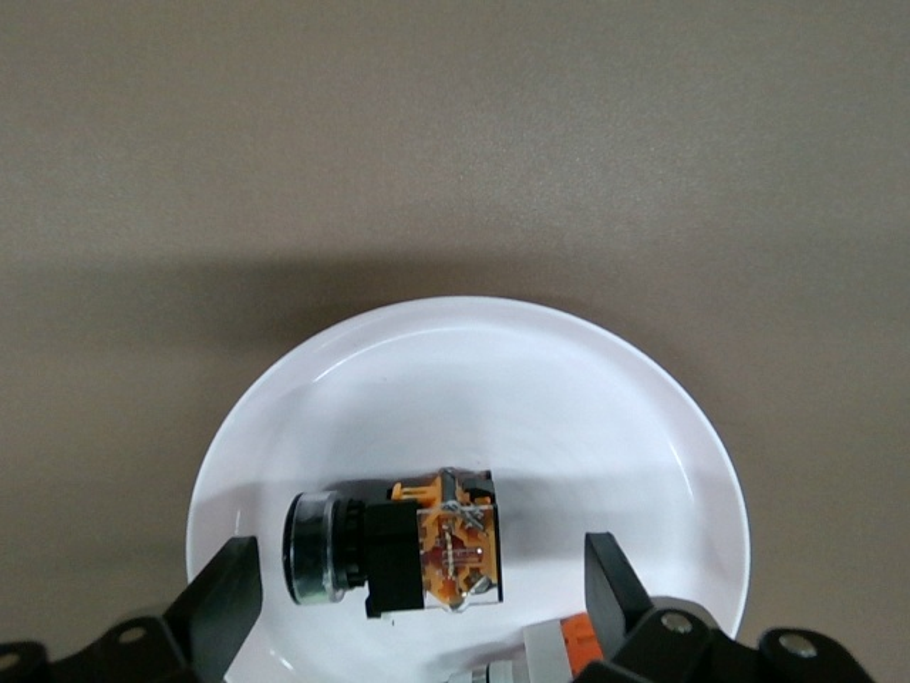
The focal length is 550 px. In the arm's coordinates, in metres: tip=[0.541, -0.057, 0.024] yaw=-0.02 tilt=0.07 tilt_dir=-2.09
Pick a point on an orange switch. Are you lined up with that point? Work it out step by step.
Orange switch: pixel (405, 549)
Going straight down, the gripper lands at: (422, 538)
Offset right in the image ~ -0.005 m
Offset up in the image ~ -0.003 m
Image right, in the arm's axes = (cos(yaw), sin(yaw)) = (cos(-0.02), sin(-0.02)) = (1.000, -0.020)
Image up, in the arm's axes = (-sin(yaw), cos(yaw)) = (0.020, 1.000)
Move = offset right * image right + offset up * image up = -0.005 * (1.000, -0.020) + (-0.003) * (0.020, 1.000) = (-0.005, -0.003) m
Goal = tip + move = (0.541, -0.057) + (-0.005, -0.003) = (0.536, -0.060) m
Length of the move = sqrt((-0.005)**2 + (-0.003)**2) = 0.006 m
Lined up (within 0.02 m)? 0.006 < 0.02, so yes
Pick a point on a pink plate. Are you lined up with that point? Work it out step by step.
Pink plate: pixel (496, 384)
Going straight down, the gripper lands at: (422, 538)
Offset right in the image ~ 0.023 m
Offset up in the image ~ 0.041 m
Image right, in the arm's axes = (cos(yaw), sin(yaw)) = (cos(-0.02), sin(-0.02)) = (1.000, -0.020)
Image up, in the arm's axes = (-sin(yaw), cos(yaw)) = (0.020, 1.000)
Move = offset right * image right + offset up * image up = 0.023 * (1.000, -0.020) + 0.041 * (0.020, 1.000) = (0.024, 0.041) m
Goal = tip + move = (0.541, -0.057) + (0.024, 0.041) = (0.565, -0.016) m
Length of the move = sqrt(0.024**2 + 0.041**2) = 0.048 m
Lined up (within 0.02 m)? 0.048 >= 0.02, so no
